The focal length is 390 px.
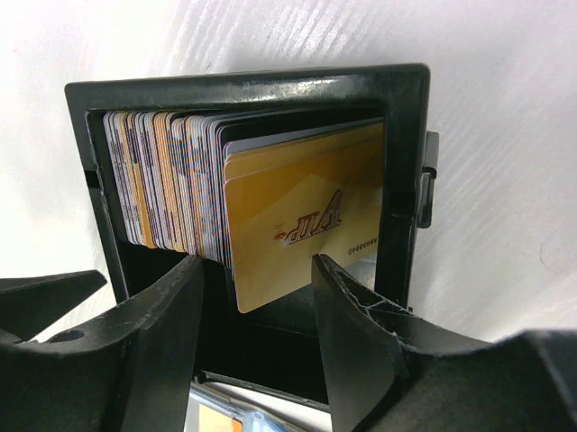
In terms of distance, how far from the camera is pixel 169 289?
103 mm

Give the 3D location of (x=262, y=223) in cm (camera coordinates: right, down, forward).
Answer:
(-0.9, 0.3, 13.1)

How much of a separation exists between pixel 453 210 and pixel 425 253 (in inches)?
1.00

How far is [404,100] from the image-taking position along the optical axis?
0.11m

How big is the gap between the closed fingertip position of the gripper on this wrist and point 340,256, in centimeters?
3.5

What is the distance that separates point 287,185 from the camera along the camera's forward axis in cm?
13.2

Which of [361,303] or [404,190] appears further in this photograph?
[404,190]

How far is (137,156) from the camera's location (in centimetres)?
13.8

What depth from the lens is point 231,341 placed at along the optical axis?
221 mm

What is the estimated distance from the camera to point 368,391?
0.07 m

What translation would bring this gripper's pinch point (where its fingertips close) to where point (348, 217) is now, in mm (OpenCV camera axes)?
(36, -17, 5)

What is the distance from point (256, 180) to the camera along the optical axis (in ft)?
0.41

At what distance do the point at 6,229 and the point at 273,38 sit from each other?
0.909ft

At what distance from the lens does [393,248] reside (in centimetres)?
13.0

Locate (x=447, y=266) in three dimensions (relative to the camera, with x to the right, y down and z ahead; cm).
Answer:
(7.5, 2.4, 19.1)

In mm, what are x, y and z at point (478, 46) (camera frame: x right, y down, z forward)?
(72, -64, 153)

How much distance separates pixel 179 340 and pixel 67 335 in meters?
0.03

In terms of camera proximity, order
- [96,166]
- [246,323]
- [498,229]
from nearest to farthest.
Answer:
[96,166]
[498,229]
[246,323]

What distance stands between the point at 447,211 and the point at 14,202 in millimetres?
304

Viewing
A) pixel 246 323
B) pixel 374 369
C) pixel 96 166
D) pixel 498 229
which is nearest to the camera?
pixel 374 369

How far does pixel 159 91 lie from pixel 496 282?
167 millimetres

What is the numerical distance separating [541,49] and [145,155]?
0.485 feet

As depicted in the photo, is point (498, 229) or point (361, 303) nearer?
point (361, 303)

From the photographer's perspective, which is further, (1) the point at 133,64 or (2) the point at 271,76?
(1) the point at 133,64

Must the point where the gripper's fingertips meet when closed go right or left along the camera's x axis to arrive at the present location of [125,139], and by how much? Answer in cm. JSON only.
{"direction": "left", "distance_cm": 4.7}

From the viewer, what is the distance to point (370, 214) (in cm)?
16.1

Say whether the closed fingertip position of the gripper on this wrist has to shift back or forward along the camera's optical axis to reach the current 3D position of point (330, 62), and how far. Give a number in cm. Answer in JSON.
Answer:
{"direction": "forward", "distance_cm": 2.4}
